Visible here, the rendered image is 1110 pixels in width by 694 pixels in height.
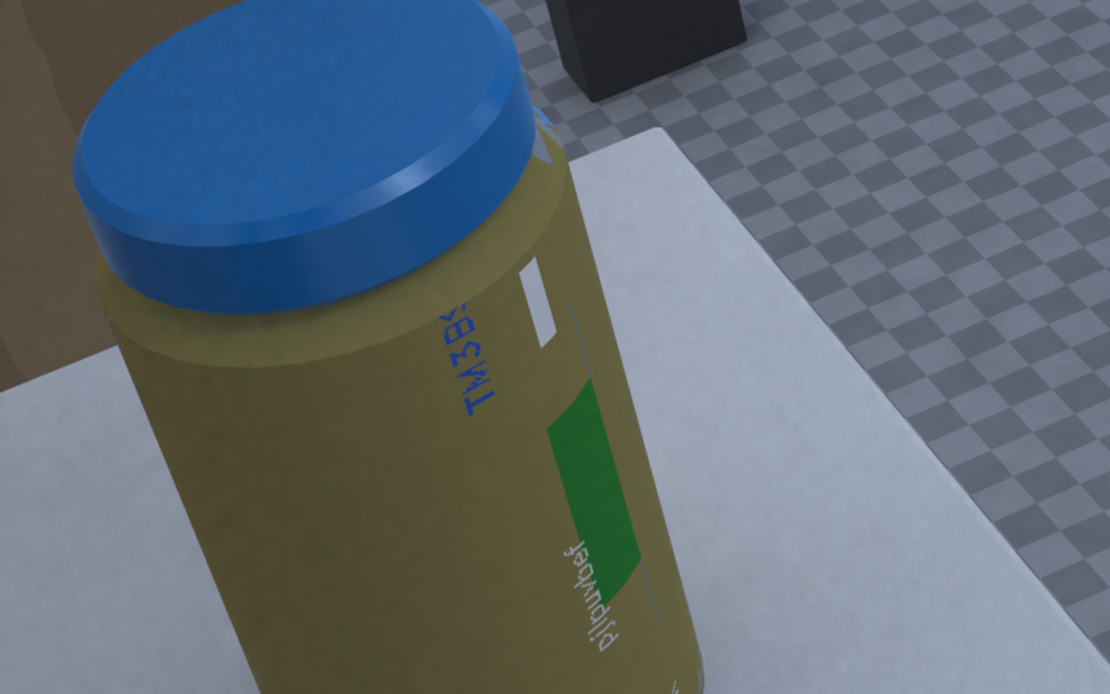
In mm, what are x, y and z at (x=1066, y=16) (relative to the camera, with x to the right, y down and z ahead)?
(418, -270, 2269)

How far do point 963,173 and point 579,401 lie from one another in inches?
69.85

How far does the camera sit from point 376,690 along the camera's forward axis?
402 millimetres

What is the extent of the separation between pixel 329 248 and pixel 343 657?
0.071 meters

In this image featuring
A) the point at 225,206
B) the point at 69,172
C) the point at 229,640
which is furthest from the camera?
the point at 69,172

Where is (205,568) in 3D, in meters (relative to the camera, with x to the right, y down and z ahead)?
(-0.064, 0.040, 0.504)

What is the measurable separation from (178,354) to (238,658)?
12.4 centimetres

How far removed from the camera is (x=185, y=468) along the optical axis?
39.1 cm

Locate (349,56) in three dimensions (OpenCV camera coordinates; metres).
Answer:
(-0.028, -0.040, 0.383)

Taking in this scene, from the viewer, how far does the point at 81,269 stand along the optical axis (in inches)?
32.43

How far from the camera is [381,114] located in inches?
14.53

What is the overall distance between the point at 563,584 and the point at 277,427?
0.052 meters

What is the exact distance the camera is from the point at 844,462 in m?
0.488

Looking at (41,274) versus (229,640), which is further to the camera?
(41,274)

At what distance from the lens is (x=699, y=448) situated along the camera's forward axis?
500mm

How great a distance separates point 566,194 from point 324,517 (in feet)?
0.182

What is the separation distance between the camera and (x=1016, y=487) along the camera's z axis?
6.039 feet

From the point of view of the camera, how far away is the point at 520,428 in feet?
1.251

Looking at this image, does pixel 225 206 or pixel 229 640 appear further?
pixel 229 640

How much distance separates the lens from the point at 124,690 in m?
0.484

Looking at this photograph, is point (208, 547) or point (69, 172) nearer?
point (208, 547)

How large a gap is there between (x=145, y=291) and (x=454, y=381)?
43 mm

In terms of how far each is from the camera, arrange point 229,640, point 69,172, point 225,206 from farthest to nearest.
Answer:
point 69,172
point 229,640
point 225,206
